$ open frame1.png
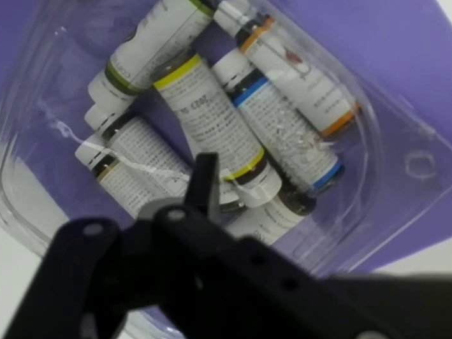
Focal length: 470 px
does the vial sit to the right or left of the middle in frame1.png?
Right.
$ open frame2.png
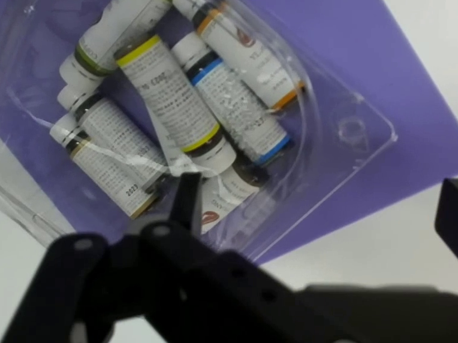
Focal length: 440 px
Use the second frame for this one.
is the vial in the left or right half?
Left.
